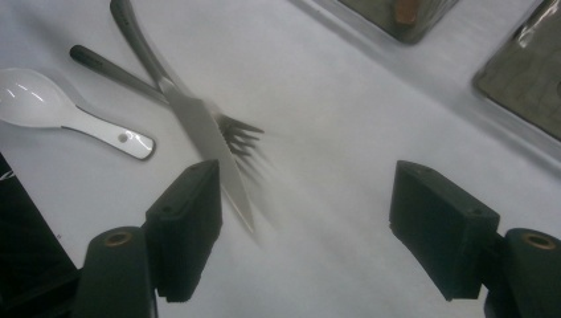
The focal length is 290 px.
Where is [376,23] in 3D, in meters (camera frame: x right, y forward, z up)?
(0.070, 0.208, 0.099)

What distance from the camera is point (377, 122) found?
0.19 metres

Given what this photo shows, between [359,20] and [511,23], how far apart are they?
10.4cm

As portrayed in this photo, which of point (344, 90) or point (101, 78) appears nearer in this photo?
point (344, 90)

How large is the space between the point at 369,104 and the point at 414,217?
0.12m

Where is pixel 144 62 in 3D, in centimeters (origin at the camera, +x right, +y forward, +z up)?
(-10.6, 22.4, 7.5)

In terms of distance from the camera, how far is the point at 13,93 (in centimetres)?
21.1

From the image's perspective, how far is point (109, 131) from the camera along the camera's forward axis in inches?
7.79

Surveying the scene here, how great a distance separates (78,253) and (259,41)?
19.5 centimetres

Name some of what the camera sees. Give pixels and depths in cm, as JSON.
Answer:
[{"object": "blade", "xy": [200, 126], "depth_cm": 19.2}, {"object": "fork tines", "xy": [234, 137], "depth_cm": 20.0}]

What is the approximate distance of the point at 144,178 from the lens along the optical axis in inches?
7.82

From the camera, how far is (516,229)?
0.07 meters

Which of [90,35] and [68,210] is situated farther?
[90,35]

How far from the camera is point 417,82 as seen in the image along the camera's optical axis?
196 mm

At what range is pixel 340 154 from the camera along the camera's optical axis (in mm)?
188

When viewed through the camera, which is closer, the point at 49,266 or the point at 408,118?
the point at 408,118

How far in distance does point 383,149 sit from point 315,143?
44mm

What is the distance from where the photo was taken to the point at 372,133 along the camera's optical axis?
19.0 cm
